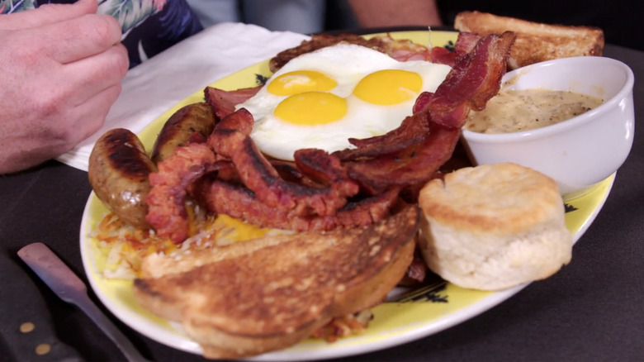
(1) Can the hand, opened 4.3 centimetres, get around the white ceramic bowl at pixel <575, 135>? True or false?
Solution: False
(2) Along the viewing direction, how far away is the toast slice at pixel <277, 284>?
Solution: Approximately 39.8 centimetres
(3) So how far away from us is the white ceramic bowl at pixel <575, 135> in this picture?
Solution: Approximately 45.3 centimetres
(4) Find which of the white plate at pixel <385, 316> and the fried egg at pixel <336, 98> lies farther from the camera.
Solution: The fried egg
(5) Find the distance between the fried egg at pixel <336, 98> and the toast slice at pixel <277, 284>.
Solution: Approximately 18.2 centimetres
